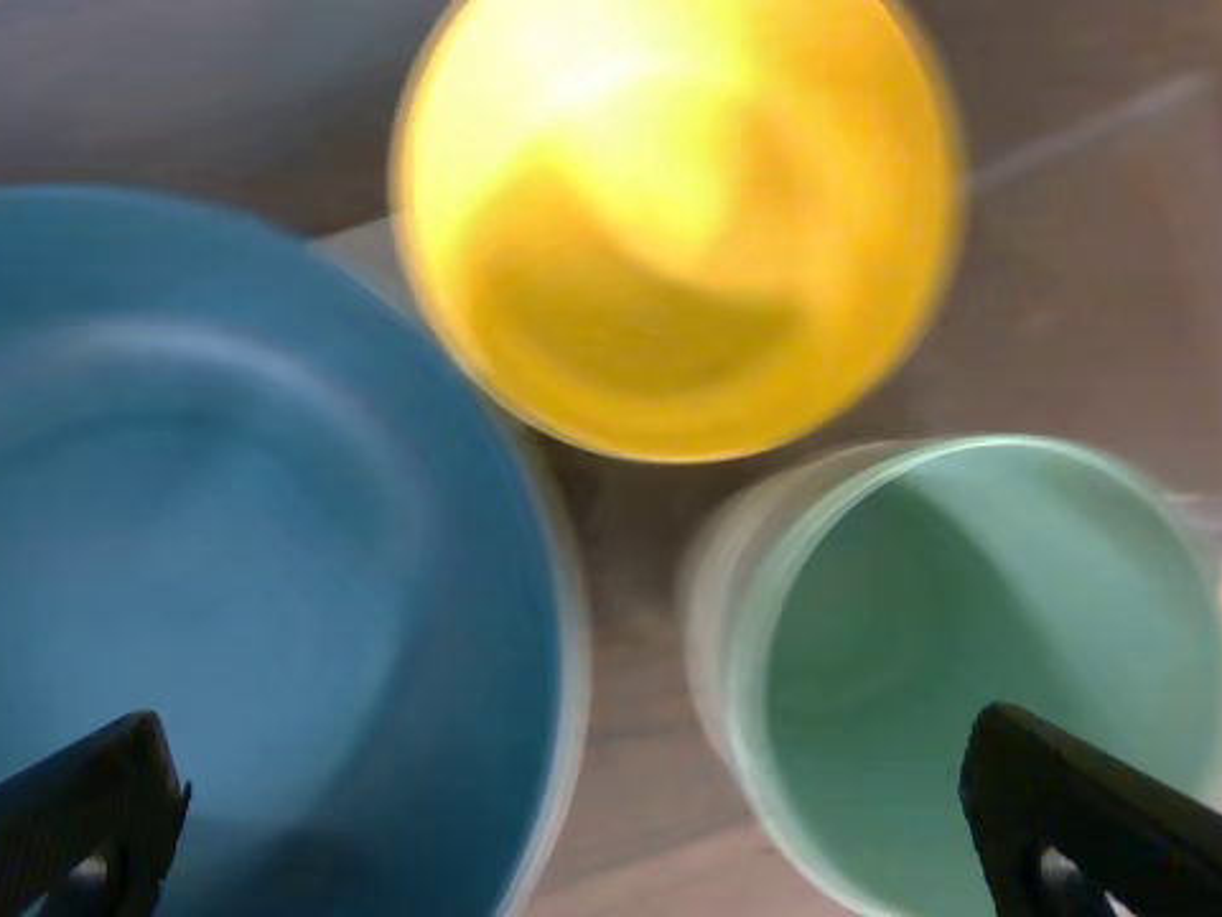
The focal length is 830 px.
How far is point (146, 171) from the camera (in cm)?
23.7
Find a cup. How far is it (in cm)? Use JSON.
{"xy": [938, 576], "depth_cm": 23.0}
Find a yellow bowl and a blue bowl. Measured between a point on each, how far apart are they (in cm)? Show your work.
Yellow bowl: pixel (675, 161), depth ≈ 22.8 cm
Blue bowl: pixel (151, 487), depth ≈ 21.5 cm
Difference across the image ≈ 16.5 cm
Depth difference = 22.8 - 21.5 = 1.3 cm
Total distance = √(difference across the image² + depth difference²) = √(16.5² + 1.3²) = 16.6 cm
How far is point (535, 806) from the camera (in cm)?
18.2
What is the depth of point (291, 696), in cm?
21.6
